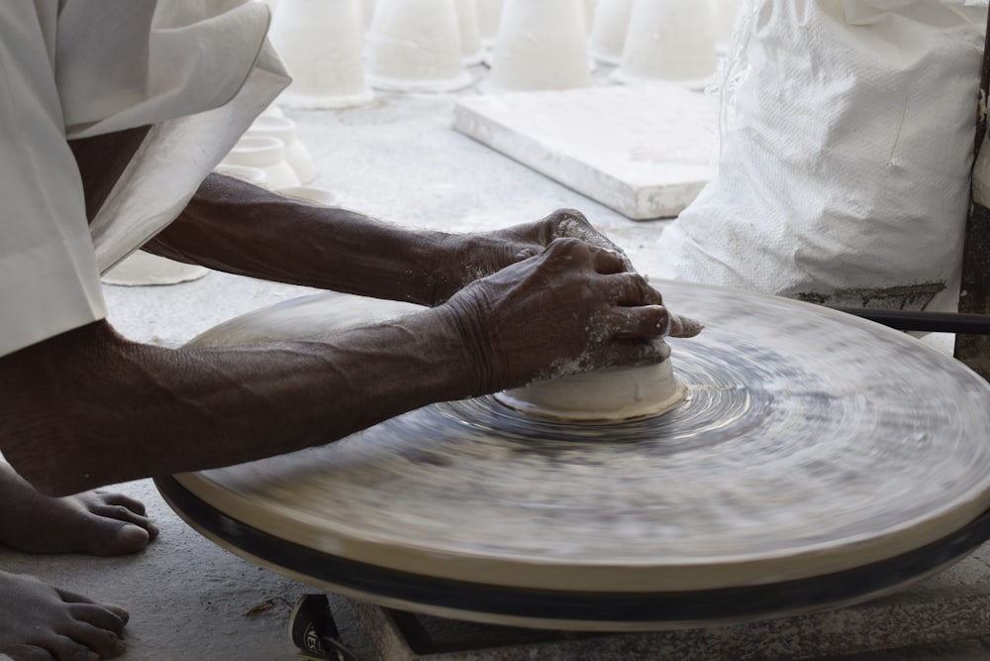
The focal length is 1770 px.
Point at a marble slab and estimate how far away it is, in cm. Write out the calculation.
Pixel: (606, 141)
Edges: (453, 117), (715, 159)
Span in pixels = sqrt((715 - 453)^2 + (159 - 117)^2) = 265 px
True span: about 37.4 cm
Depth = focal length * true span / span in pixels = 1770 * 37.4 / 265 = 249.8 cm
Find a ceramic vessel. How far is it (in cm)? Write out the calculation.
Pixel: (600, 393)
Edges: (495, 397), (683, 387)
Span in pixels = sqrt((683 - 495)^2 + (397 - 387)^2) = 188 px
True span: about 12.4 cm
Depth = focal length * true span / span in pixels = 1770 * 12.4 / 188 = 116.7 cm
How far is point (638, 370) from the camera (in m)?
1.157
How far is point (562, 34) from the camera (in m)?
3.074
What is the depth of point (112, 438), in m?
1.002
